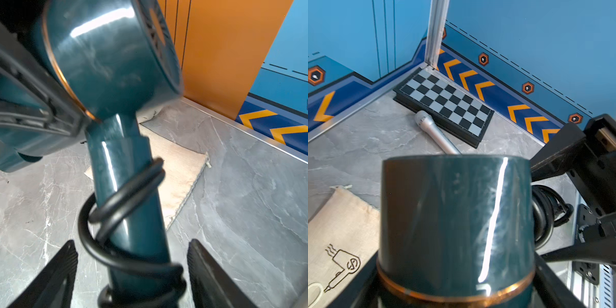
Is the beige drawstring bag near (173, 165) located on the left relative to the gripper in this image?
No
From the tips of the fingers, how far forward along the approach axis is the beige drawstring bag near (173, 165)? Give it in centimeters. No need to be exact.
31
